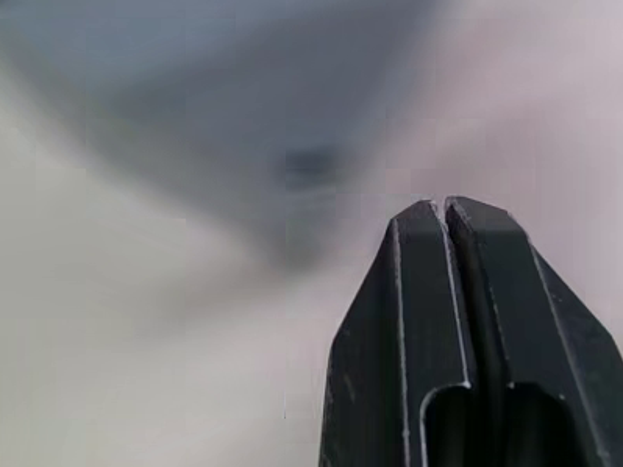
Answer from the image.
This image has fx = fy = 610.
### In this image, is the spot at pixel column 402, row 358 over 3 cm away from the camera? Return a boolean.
true

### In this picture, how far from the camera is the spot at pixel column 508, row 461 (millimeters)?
The depth is 62 mm.

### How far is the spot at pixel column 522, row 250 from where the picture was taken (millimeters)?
Approximately 73 mm.

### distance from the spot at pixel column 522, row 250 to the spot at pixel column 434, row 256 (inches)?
My estimate is 0.4 in.

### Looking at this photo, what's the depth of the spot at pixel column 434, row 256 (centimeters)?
7.3 cm.

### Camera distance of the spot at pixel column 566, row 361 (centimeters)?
Approximately 6.1 cm.

